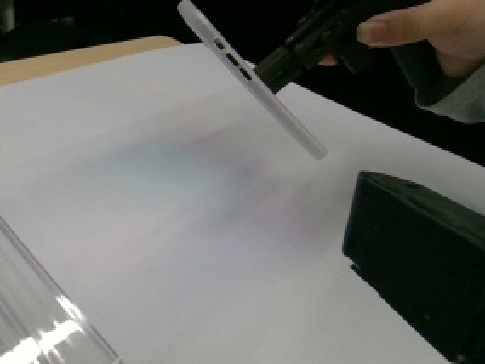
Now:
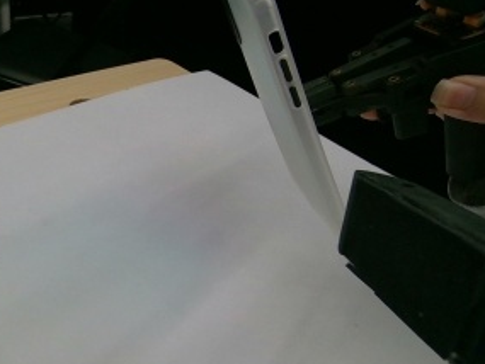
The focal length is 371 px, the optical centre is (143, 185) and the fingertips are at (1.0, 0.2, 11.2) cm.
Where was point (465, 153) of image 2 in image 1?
[416, 69]
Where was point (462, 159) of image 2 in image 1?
[416, 73]
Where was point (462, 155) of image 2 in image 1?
[414, 71]
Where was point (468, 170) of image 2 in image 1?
[425, 80]
